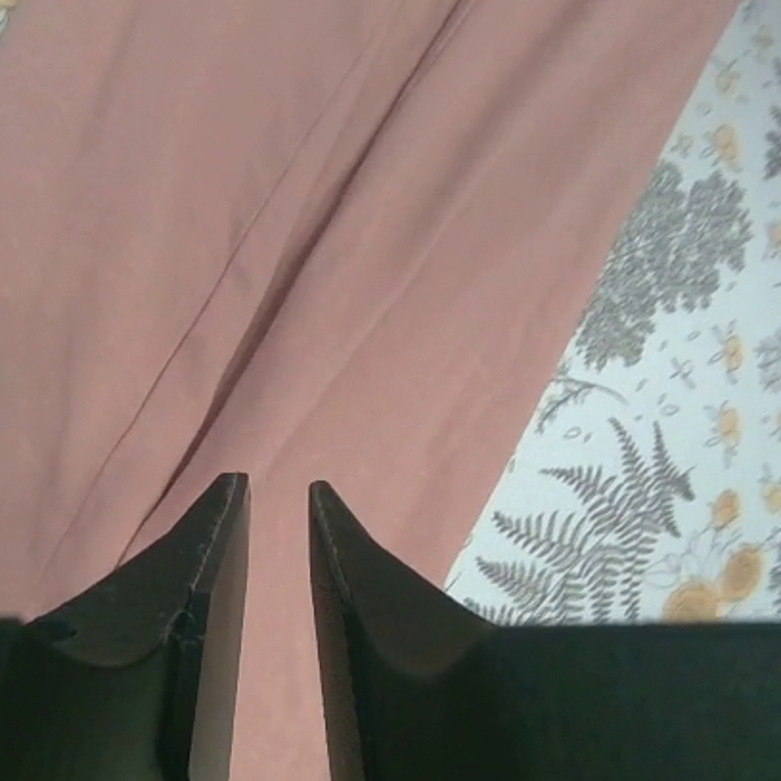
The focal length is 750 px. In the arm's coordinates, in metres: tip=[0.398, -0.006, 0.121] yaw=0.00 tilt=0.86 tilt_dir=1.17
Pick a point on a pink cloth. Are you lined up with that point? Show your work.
Pink cloth: pixel (270, 209)
Spot straight below the gripper: (143, 427)
Gap right in the image: about 0.044 m
Gap up in the image: about 0.072 m
Image right, in the arm's axes = (cos(yaw), sin(yaw)) = (cos(0.00), sin(0.00)) = (1.000, 0.000)
Image up, in the arm's axes = (-sin(yaw), cos(yaw)) = (0.000, 1.000)
Move = gap right * image right + gap up * image up = 0.044 * (1.000, 0.000) + 0.072 * (0.000, 1.000) = (0.044, 0.072) m
New position = tip + move = (0.398, -0.006) + (0.044, 0.072) = (0.442, 0.066) m
Length of the move = sqrt(0.044^2 + 0.072^2) = 0.084 m
Lined up (within 0.02 m)? 0.084 >= 0.02, so no
